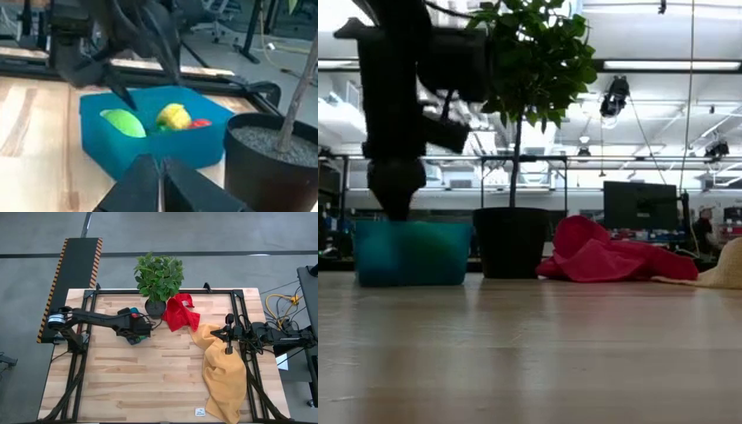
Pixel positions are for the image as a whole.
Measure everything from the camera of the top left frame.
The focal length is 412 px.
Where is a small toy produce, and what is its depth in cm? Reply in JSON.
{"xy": [169, 116], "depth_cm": 53.6}
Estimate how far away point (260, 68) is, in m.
4.35
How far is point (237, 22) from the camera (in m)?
5.12
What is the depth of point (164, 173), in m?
0.09
